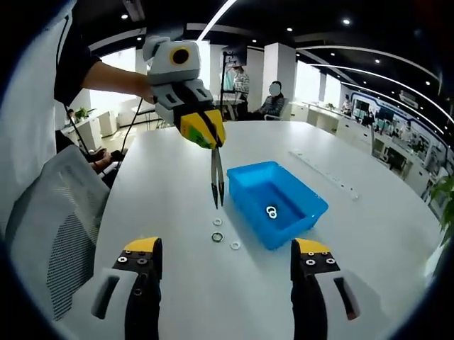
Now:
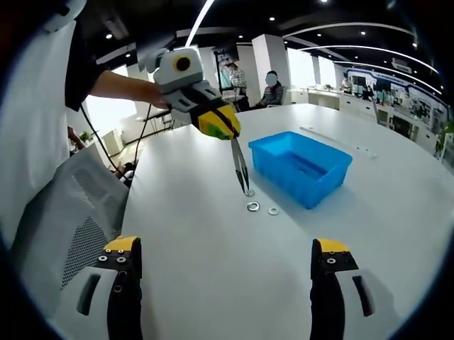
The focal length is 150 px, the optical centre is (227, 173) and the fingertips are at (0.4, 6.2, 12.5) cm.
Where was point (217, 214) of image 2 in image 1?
[183, 236]
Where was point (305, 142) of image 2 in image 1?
[286, 177]
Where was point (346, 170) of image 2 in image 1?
[318, 218]
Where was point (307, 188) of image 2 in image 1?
[270, 234]
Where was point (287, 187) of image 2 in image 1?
[254, 223]
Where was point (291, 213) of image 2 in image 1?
[252, 251]
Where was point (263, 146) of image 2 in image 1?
[241, 175]
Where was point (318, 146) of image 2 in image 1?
[298, 185]
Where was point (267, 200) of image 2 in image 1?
[232, 232]
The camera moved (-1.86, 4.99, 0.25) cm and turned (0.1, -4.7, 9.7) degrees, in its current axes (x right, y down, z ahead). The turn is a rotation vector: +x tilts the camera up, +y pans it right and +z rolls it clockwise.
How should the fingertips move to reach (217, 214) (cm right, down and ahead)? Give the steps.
In image 1: (183, 236)
Lens distortion: too large to triangulate
Depth: about 21.3 cm
Right of the camera = (x - centre x) * depth / focal length = (217 - 227) * 21.3 / 150 = -1.4 cm
Down from the camera = (y - centre y) * depth / focal length = (214 - 173) * 21.3 / 150 = 5.8 cm
From the fingertips = (right, down, depth) - fingertips = (-1.4, 5.8, 21.3) - (0.4, 6.2, 12.5) = (-1.8, -0.4, 8.8) cm
Between the fingers? no
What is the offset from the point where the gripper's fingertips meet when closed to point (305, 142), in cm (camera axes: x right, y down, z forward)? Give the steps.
In image 1: (286, 177)
Lens distortion: too large to triangulate
Depth: about 28.2 cm
Right of the camera: about 16.3 cm
Down from the camera: about -6.5 cm
From the fingertips = (right, down, depth) - fingertips = (16.3, -6.5, 28.2) - (0.4, 6.2, 12.5) = (15.9, -12.7, 15.7) cm
Between the fingers? no
